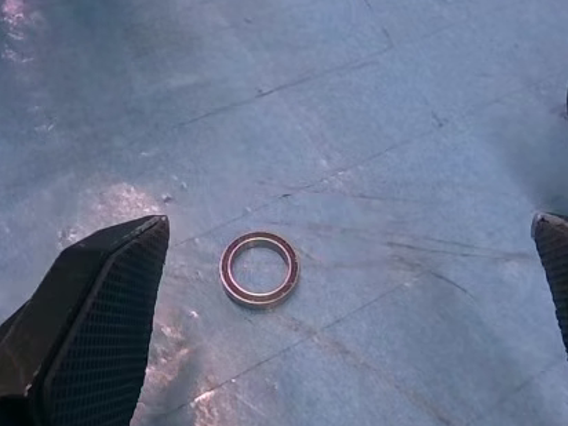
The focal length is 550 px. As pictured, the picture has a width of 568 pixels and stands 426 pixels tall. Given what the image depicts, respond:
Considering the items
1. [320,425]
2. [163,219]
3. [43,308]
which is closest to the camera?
[43,308]

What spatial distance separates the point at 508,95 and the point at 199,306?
12.6cm

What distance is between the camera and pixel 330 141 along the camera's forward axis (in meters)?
0.166

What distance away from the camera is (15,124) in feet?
0.517

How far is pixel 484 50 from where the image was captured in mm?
194

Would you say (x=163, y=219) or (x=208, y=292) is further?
(x=208, y=292)

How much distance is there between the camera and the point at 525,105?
18.2cm

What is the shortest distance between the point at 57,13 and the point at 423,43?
5.09 inches

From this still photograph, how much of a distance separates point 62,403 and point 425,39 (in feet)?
0.567

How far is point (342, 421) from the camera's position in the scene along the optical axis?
0.418 ft

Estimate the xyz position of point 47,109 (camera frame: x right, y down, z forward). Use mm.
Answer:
(-70, -31, 161)

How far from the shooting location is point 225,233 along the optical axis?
0.147 meters

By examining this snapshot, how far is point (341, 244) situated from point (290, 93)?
2.17 inches

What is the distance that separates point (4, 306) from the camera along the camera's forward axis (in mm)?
132

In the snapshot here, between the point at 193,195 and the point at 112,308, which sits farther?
the point at 193,195

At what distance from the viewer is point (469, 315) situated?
143 mm

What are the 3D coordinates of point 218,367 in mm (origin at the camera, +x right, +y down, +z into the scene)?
(-15, 36, 131)
